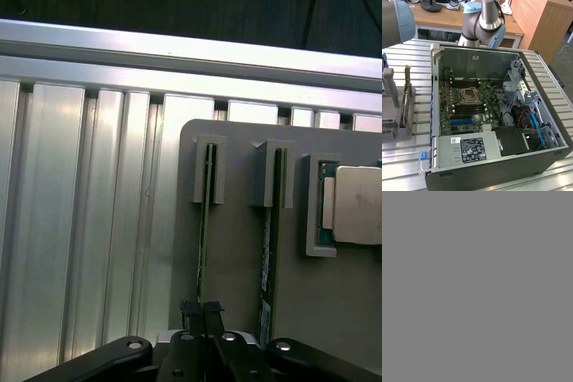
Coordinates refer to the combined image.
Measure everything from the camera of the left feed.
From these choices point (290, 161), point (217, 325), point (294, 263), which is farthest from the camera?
point (294, 263)

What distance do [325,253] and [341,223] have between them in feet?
0.062

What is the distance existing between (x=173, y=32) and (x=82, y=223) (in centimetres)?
102.4

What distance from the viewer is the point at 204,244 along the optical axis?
16.6cm

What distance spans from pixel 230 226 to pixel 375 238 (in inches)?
3.14

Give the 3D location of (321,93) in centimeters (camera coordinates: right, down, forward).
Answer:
(8.2, -6.2, 19.9)

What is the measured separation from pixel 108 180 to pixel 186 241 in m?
0.059

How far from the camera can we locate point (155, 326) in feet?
0.603

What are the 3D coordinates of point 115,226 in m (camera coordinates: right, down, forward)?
(-0.046, 0.022, 0.188)

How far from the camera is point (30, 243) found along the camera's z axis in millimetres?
185

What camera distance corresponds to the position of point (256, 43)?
1069mm

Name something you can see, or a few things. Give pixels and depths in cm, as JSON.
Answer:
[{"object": "ram", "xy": [204, 214], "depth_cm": 16.4}, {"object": "CPU", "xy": [367, 204], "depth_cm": 17.4}, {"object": "grey holder", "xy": [238, 262], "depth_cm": 18.2}]

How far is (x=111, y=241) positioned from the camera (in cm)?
18.8

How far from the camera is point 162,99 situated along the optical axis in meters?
0.196

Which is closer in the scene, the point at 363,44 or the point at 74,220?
the point at 74,220

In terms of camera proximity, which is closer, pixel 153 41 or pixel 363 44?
pixel 153 41

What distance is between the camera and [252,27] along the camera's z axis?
1071 millimetres

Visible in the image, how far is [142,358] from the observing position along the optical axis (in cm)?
9.6
